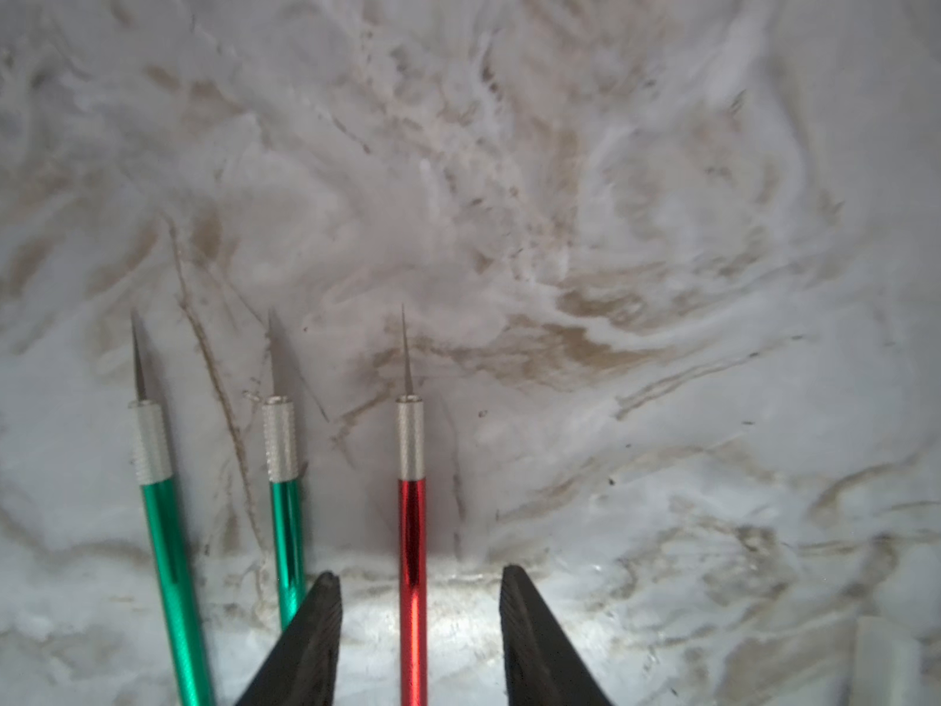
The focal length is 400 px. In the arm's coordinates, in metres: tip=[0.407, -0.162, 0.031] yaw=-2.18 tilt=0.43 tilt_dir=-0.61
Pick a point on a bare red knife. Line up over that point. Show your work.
Bare red knife: at (411, 519)
Where the gripper would land: (415, 559)
Offset right in the image: about -0.001 m
Offset up in the image: about 0.010 m
Image right, in the arm's axes = (cos(yaw), sin(yaw)) = (cos(-2.18), sin(-2.18)) = (-0.572, -0.820)
Image up, in the arm's axes = (-sin(yaw), cos(yaw)) = (0.820, -0.572)
Move = offset right * image right + offset up * image up = -0.001 * (-0.572, -0.820) + 0.010 * (0.820, -0.572) = (0.009, -0.005) m
Goal = tip + move = (0.407, -0.162) + (0.009, -0.005) = (0.416, -0.167) m
Distance to move = sqrt(0.009^2 + (-0.005)^2) = 0.010 m
Already lined up (within 0.02 m)? 0.010 < 0.02, so yes
